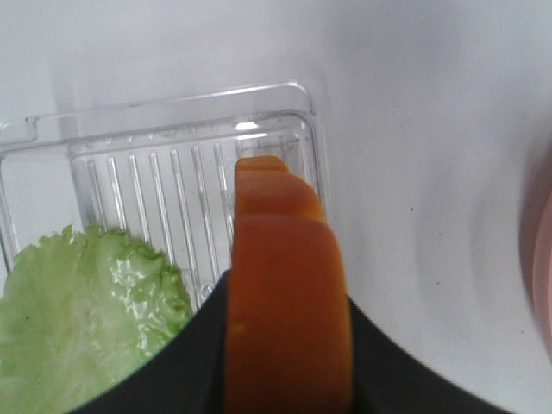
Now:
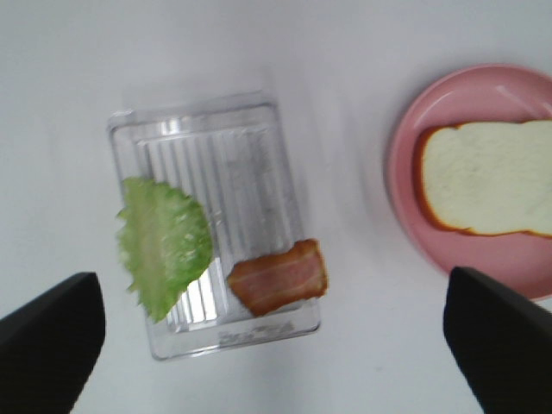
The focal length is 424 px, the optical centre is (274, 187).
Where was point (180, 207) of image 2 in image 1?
[142, 275]
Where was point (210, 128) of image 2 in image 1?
[196, 137]
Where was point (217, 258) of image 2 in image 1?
hidden
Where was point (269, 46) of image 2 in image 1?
out of view
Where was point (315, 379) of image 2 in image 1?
out of view
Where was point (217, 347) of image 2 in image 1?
out of view
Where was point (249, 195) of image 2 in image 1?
hidden
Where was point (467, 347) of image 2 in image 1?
on the gripper
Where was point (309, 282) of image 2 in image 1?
out of view
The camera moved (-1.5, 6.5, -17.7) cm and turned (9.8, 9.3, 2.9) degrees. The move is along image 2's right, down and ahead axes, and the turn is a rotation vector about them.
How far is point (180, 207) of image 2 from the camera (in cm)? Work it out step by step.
Same point in image 1: (142, 275)
Lens distortion: small
Without the rotation = (142, 275) rotated by (-9.8, -9.3, -2.9) degrees = (59, 373)
Disparity in y = 373 - 207 = 166 px
Pixels from centre = 373 - 187 = 186 px
Depth = (focal length · move down - pixels from centre · move ahead) / disparity = (424 · 6.5 - 186 · (-17.7)) / 166 = (2756 - (-3292.2)) / 166 = 6048.2 / 166 = 36.4 cm
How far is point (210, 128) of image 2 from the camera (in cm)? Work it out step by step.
Same point in image 1: (196, 137)
Lens distortion: small
Without the rotation = (196, 137) rotated by (-9.8, -9.3, -2.9) degrees = (122, 215)
Disparity in x = 122 - 210 = -88 px
Pixels from centre = 122 - 274 = -152 px
Depth = (focal length · move right - pixels from centre · move ahead) / disparity = (424 · (-1.5) - (-152) · (-17.7)) / (-88) = (-636 - 2690.4) / (-88) = -3326.4 / (-88) = 37.8 cm
